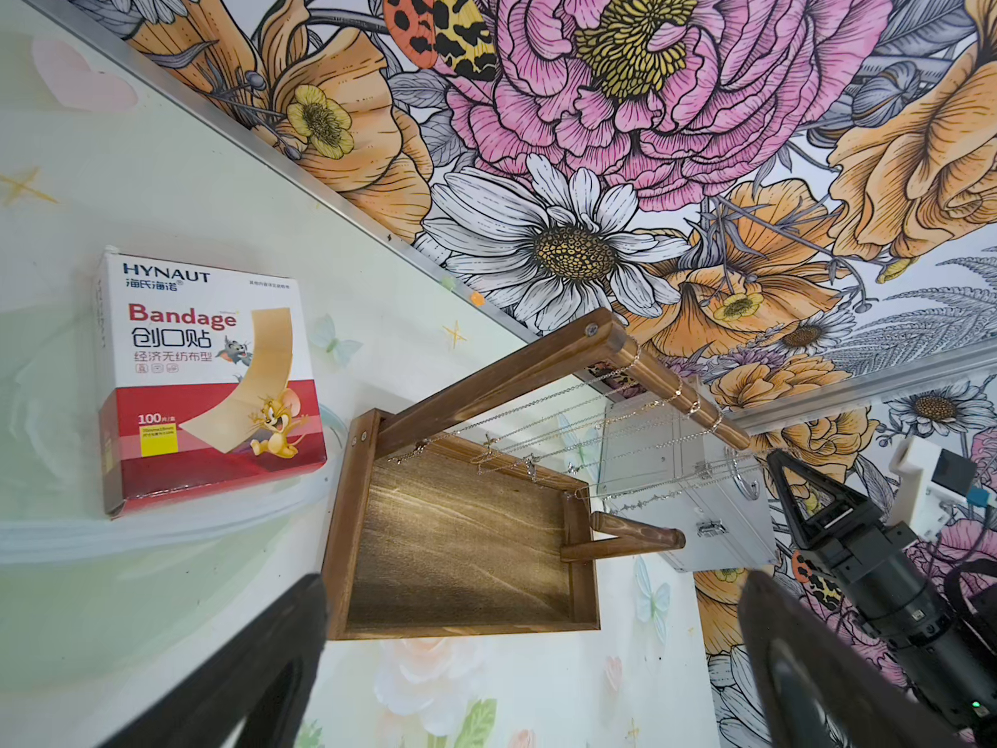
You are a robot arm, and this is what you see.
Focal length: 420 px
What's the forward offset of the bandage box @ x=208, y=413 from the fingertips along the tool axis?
5.7 inches

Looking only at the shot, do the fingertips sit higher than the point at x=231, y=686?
yes

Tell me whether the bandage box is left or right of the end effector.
left

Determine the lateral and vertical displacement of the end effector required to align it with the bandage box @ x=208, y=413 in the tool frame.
left: 7.6 inches / down: 1.9 inches

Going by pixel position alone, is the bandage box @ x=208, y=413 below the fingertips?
no

